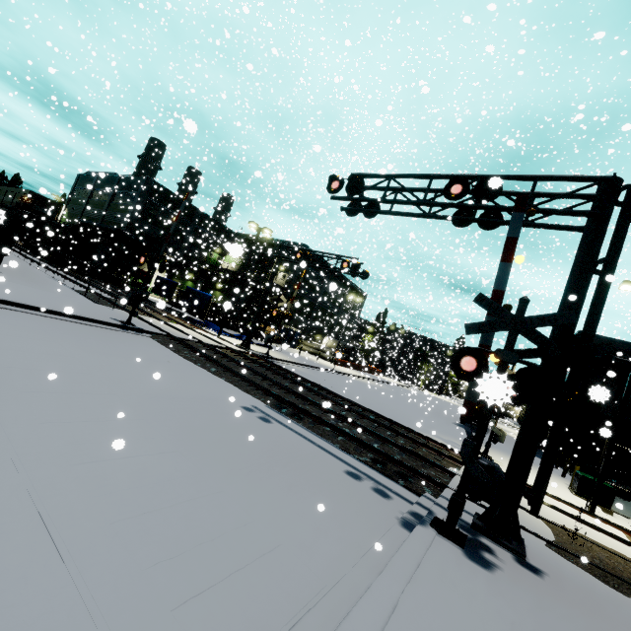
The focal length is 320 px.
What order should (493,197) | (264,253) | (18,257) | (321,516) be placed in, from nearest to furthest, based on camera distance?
(321,516) → (493,197) → (18,257) → (264,253)

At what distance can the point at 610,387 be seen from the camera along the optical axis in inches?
958

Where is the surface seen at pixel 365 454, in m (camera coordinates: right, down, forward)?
(1.61, 4.47, 10.17)

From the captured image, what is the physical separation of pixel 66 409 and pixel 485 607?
26.0 ft

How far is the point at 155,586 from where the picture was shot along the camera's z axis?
11.0 feet

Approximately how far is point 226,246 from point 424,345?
77519 millimetres

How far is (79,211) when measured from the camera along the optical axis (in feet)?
169

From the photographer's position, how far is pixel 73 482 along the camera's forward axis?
173 inches

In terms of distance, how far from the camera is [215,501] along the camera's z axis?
511 centimetres

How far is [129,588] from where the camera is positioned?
10.6 ft

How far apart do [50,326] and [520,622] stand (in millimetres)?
15128

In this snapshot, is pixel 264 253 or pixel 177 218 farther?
pixel 264 253

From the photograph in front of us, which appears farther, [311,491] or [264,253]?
[264,253]

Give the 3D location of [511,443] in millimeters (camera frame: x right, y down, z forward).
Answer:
(17349, 11319, 27969)

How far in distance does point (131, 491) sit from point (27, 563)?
5.05 feet

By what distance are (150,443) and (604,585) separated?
9.96 meters

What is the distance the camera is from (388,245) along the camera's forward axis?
12.0m

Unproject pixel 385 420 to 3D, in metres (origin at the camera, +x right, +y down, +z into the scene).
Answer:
(3.75, 5.59, 16.80)

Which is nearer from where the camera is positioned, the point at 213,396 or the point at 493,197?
the point at 493,197

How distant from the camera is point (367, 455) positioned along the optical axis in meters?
10.1

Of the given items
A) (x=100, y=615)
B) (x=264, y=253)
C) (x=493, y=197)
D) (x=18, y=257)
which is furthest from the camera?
(x=264, y=253)

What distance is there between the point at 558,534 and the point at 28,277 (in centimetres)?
3157

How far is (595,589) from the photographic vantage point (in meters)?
6.41
